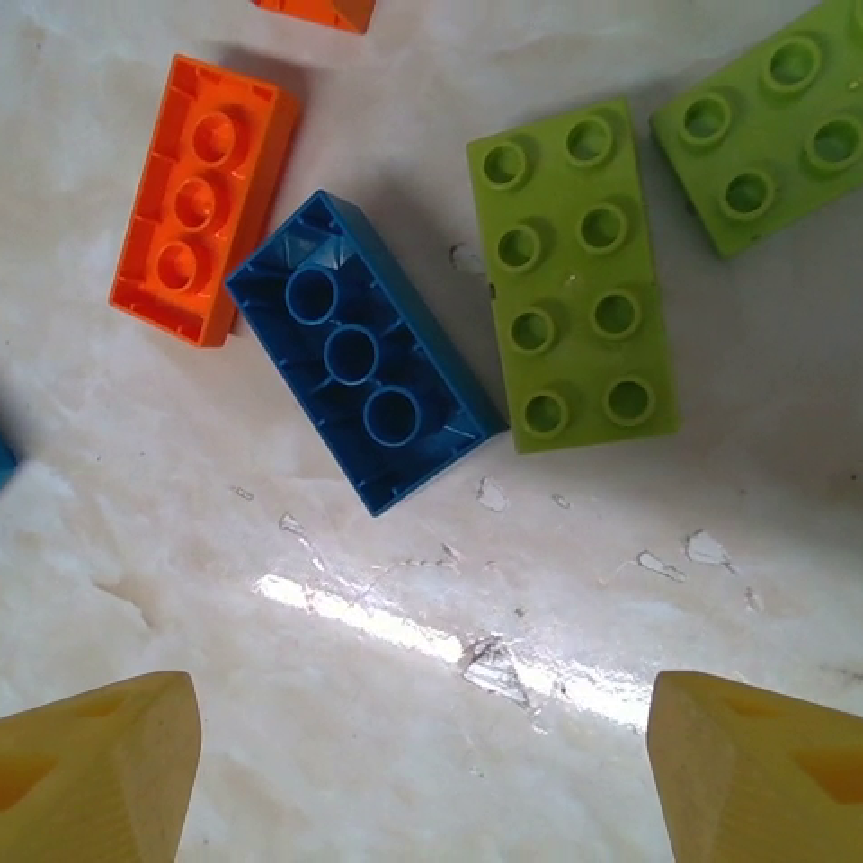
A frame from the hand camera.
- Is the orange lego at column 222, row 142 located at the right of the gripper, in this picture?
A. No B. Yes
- A.
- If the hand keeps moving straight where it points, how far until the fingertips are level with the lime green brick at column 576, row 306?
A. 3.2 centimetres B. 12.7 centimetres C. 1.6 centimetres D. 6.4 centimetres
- D.
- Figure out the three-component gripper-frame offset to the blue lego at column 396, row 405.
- Left: 0.5 centimetres; up: 1.1 centimetres; forward: 7.5 centimetres.
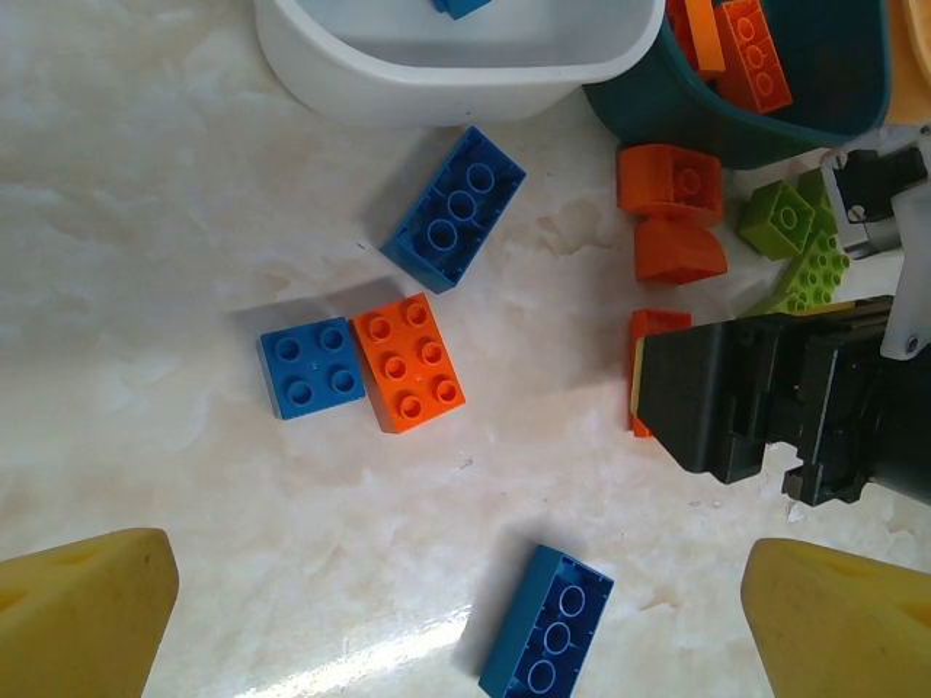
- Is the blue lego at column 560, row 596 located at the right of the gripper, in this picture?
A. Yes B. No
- A.
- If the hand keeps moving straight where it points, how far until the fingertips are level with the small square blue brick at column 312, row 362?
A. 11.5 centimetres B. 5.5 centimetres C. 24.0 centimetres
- A.
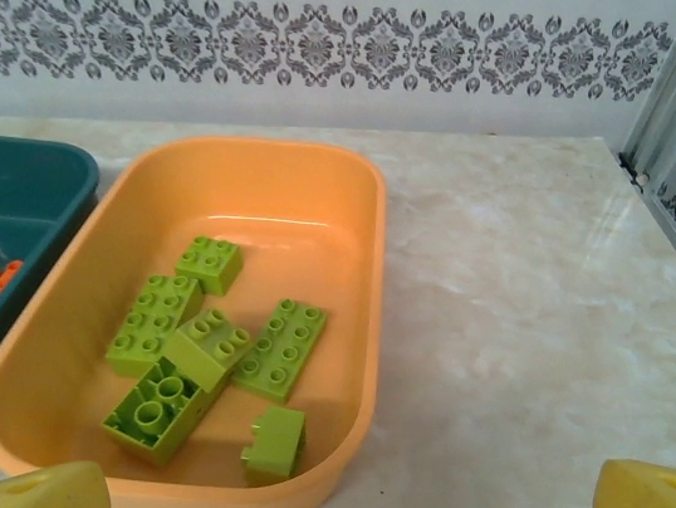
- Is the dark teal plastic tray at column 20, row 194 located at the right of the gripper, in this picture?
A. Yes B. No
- B.
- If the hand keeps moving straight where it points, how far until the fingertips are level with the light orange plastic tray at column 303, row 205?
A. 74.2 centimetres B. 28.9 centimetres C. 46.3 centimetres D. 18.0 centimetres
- B.
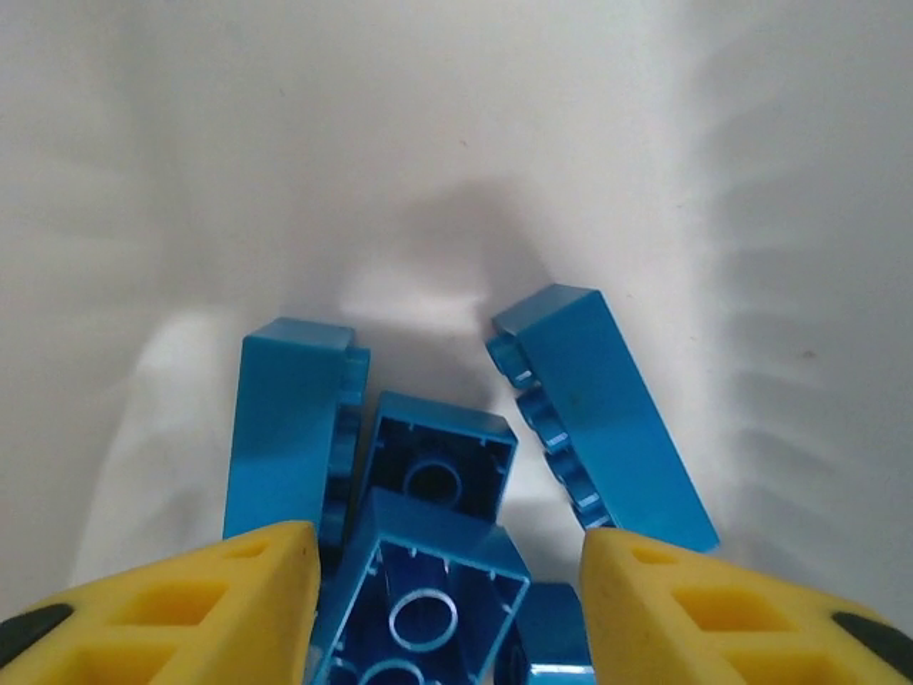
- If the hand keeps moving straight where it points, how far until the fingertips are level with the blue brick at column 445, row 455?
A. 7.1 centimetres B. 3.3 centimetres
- B.
